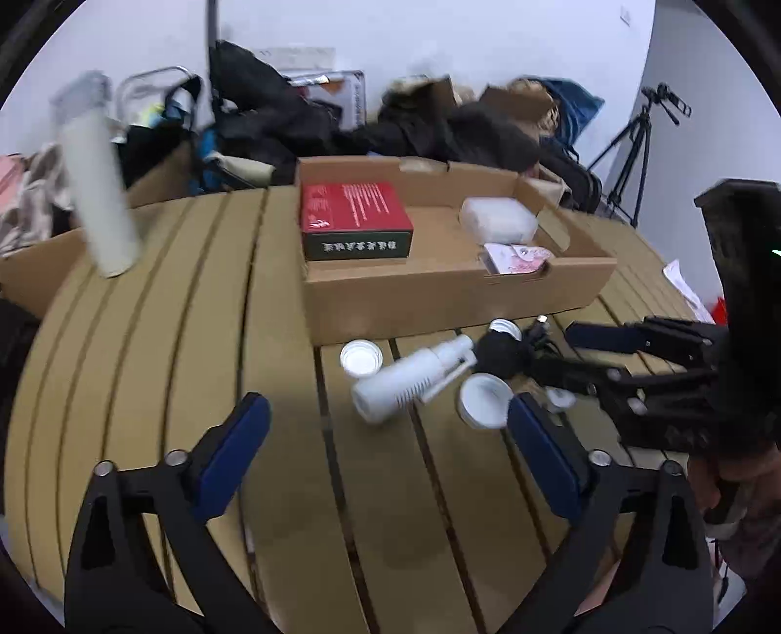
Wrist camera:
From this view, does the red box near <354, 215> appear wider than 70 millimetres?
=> Yes
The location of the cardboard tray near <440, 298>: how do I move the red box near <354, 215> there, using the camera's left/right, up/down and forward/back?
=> 70 millimetres to the right, 85 millimetres down, 71 millimetres back
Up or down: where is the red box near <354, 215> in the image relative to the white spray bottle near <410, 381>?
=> Up
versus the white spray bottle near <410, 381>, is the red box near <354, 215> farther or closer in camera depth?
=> Farther
